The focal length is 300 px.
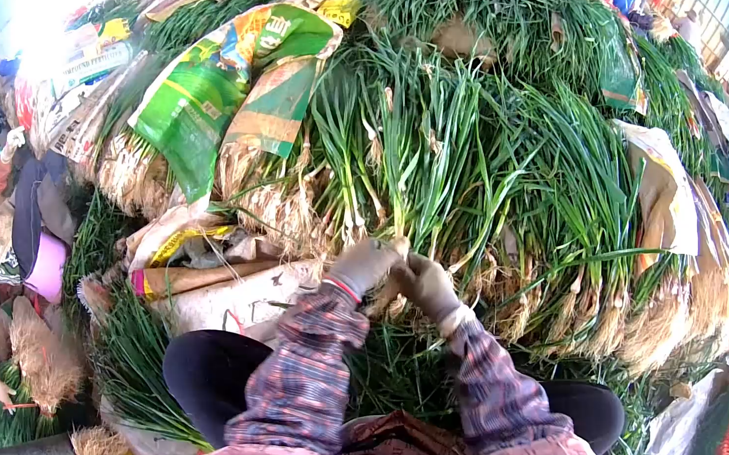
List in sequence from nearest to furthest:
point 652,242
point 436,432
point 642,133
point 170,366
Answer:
point 170,366 → point 436,432 → point 652,242 → point 642,133

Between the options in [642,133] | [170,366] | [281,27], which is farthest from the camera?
[281,27]

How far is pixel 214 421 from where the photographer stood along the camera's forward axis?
0.318m

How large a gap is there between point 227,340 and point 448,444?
355mm

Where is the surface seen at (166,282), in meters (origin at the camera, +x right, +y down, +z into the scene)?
(-0.515, 0.138, 0.656)

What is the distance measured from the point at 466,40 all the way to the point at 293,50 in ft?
1.831

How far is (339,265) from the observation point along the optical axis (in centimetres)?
38.9

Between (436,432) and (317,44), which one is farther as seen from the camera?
(317,44)

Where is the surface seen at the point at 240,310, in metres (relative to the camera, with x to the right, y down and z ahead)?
(-0.303, 0.200, 0.677)

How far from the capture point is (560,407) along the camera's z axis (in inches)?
14.43

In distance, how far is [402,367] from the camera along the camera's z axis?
0.672 meters

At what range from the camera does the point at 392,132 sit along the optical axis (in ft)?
1.906

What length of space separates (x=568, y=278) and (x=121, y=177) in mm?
1223

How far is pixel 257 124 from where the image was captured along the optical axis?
61.7 cm

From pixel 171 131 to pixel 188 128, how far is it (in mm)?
109

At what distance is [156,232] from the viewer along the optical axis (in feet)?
2.133

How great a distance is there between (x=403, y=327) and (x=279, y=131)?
50.5 cm

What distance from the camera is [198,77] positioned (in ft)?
2.321

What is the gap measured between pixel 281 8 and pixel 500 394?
3.289ft

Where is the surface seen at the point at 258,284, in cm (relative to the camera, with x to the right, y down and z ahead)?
(-24.7, 13.1, 66.4)

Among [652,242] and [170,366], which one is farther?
[652,242]

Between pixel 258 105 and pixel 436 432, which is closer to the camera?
pixel 436 432

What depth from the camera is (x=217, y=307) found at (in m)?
0.665
